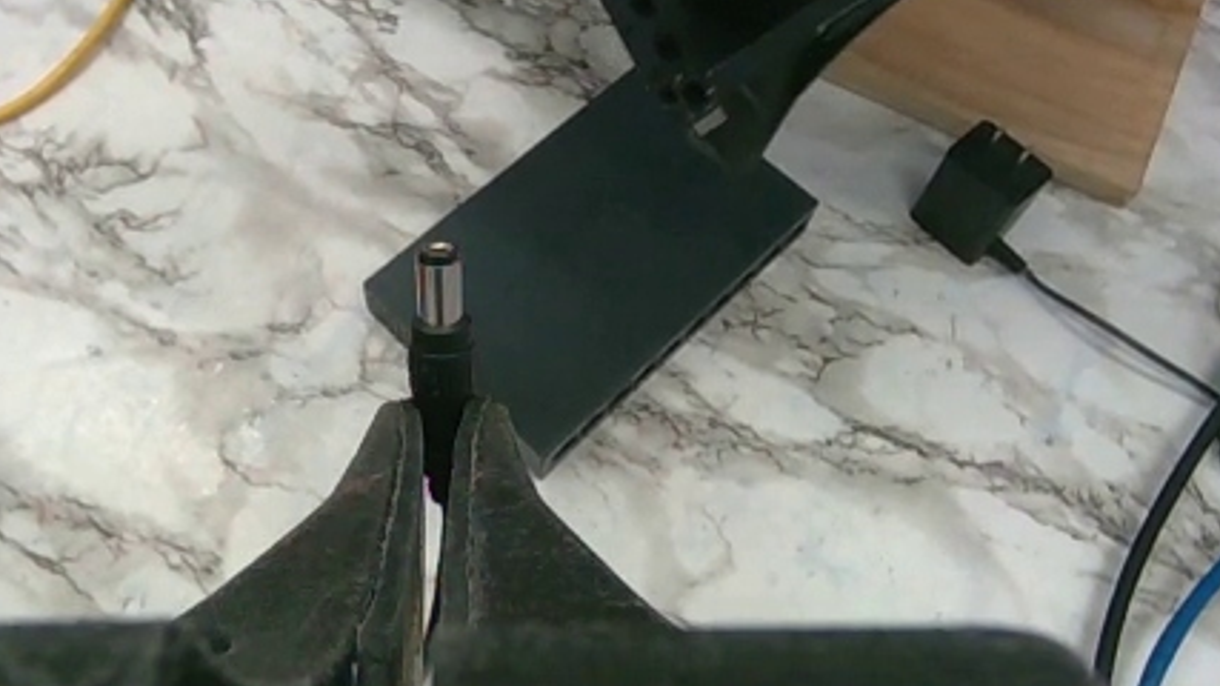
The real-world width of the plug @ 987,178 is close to 3 centimetres.
